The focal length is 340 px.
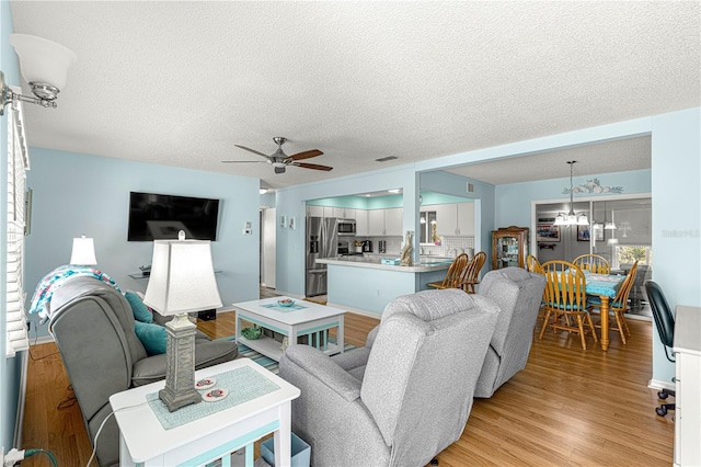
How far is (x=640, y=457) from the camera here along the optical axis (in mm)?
2035

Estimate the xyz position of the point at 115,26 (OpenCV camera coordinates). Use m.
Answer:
(-1.28, -1.13, 1.85)

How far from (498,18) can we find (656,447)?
2.74m

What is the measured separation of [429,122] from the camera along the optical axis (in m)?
3.31

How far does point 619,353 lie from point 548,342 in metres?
0.70

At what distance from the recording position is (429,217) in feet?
26.4

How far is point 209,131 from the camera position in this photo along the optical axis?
3.57 meters

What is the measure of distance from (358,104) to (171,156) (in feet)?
10.3

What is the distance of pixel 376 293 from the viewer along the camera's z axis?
5449 mm

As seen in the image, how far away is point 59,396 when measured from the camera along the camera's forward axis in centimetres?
284

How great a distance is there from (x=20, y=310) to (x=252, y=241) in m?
4.76

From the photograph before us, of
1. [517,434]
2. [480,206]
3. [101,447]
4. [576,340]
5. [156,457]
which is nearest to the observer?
[156,457]

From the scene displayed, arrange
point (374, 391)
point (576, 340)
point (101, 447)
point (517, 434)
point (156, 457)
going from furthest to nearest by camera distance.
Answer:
point (576, 340), point (517, 434), point (101, 447), point (374, 391), point (156, 457)

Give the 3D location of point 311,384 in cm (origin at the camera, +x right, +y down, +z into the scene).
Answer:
(-20, 79, 178)

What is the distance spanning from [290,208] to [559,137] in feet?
17.1

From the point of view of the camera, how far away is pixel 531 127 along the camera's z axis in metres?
3.47

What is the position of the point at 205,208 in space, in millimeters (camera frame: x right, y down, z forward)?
(-2416, -410, 5645)

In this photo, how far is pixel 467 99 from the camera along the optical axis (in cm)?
278

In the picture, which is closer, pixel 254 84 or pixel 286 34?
pixel 286 34

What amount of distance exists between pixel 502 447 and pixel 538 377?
4.35ft

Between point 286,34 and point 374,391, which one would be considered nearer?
point 374,391

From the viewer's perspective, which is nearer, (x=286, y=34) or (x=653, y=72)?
(x=286, y=34)

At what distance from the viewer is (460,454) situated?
205 cm
